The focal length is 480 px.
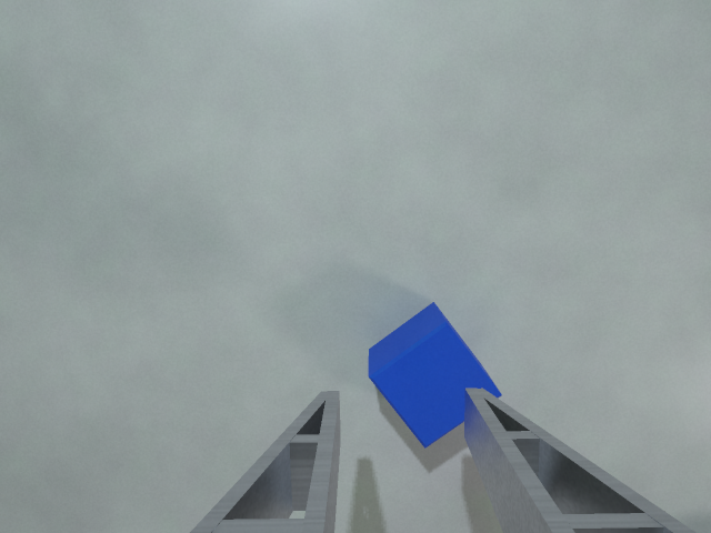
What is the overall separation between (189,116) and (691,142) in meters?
0.17

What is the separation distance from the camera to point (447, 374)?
14.8 centimetres

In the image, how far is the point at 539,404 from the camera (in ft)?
0.59

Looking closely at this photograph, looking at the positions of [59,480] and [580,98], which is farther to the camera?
[59,480]

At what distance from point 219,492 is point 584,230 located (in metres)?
0.17

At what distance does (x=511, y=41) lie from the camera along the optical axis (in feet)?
0.53

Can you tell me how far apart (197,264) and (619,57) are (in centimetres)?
16.4

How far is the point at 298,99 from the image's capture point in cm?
16.7

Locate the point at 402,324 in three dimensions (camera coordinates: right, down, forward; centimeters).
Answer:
(1.7, 2.1, 17.5)

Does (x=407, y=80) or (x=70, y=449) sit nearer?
(x=407, y=80)

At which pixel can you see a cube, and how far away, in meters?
(427, 374), 0.148 meters

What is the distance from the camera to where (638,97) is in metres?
0.16

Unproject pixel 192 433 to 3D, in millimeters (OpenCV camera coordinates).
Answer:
(-63, 65, 186)

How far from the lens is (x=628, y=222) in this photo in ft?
0.56

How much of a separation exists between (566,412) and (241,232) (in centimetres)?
13.8

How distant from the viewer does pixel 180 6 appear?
0.536ft

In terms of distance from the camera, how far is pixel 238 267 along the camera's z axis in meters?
0.18
